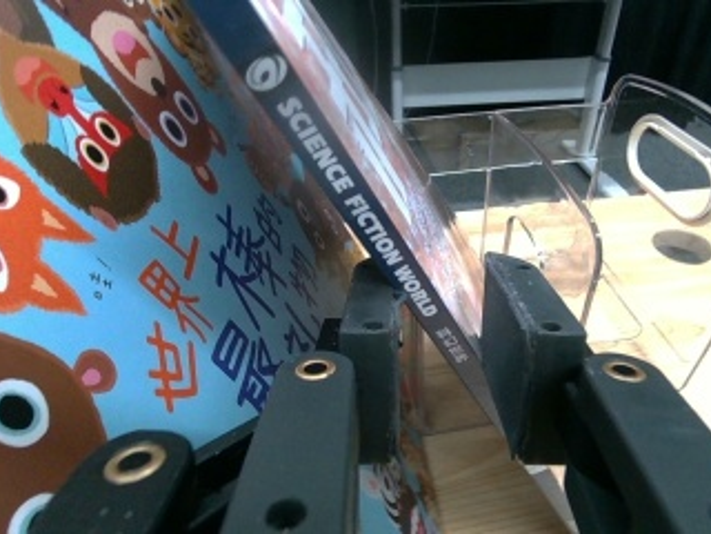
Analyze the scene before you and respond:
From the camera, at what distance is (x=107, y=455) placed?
0.192 ft

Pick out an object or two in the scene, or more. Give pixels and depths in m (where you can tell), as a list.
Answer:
- picture book [61, 223]: 0.094 m
- clear holder [645, 223]
- science fiction book [369, 167]

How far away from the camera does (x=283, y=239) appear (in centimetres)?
19.4

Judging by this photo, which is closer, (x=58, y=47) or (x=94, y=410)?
(x=94, y=410)

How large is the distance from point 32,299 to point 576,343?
8.8 cm

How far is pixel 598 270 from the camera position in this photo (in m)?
0.203

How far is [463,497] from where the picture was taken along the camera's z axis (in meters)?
0.238

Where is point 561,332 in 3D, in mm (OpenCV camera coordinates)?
(33, 10, 74)

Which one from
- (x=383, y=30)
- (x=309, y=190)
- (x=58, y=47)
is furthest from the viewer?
(x=383, y=30)

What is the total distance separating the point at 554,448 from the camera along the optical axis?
0.080m

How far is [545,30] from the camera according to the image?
1.639m

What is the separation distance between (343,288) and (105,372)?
0.158 metres

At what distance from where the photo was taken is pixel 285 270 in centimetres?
18.3

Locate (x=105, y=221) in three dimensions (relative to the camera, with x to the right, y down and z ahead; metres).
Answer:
(-0.052, -0.010, 0.105)

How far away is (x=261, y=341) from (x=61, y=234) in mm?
64

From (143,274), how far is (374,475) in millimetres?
116

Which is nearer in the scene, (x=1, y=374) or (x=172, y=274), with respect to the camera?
(x=1, y=374)

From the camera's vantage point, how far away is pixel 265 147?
220 mm
